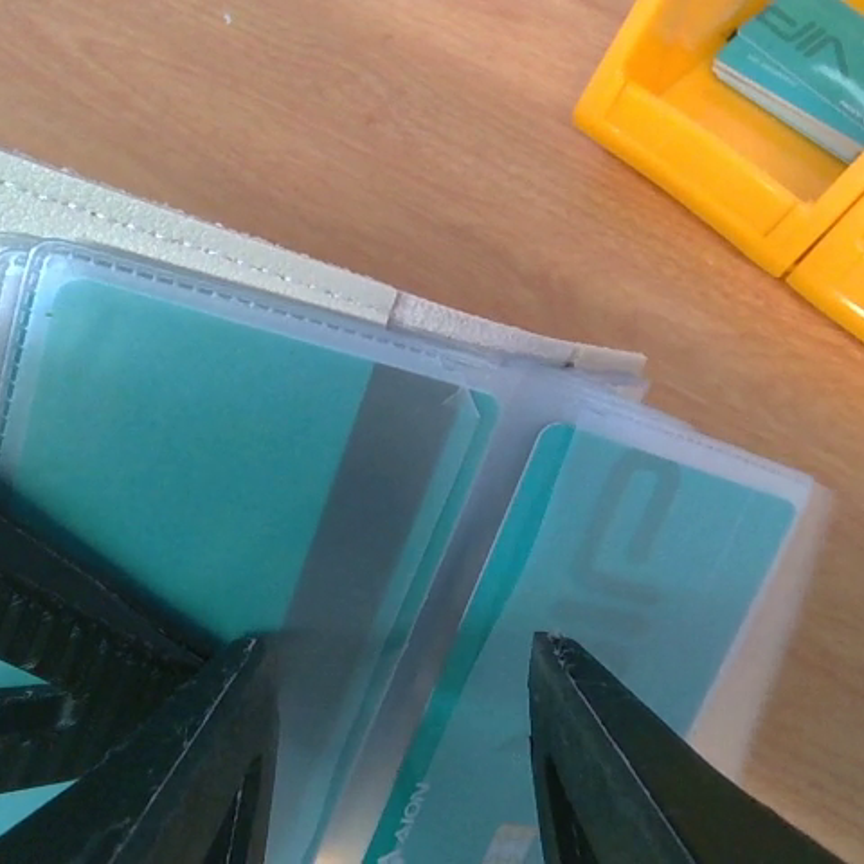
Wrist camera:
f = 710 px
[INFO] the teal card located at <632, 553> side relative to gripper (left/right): right
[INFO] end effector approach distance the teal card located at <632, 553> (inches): 0.6
